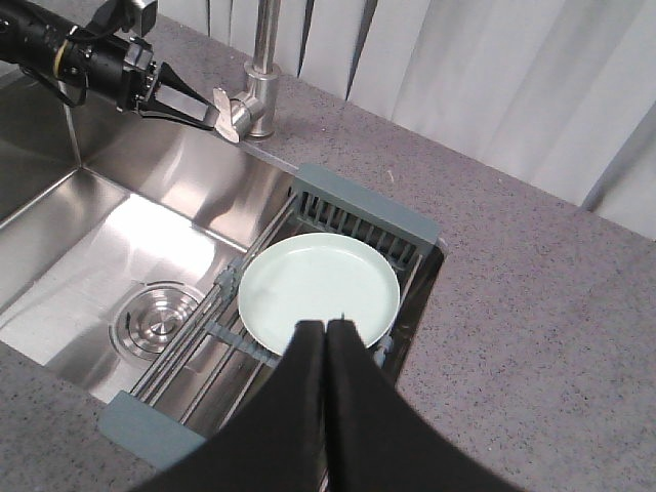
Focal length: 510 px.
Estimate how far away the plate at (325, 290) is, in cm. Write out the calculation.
True span ≈ 17.9 cm
Endpoints: (238, 299), (397, 284)
Apparent span = √((397 − 238)² + (299 − 284)²) = 160 px
Distance = focal length × true span / apparent span = 510 × 17.9 / 160 = 57.1 cm
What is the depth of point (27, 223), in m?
0.748
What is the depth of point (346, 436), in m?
0.072
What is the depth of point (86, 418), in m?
0.405
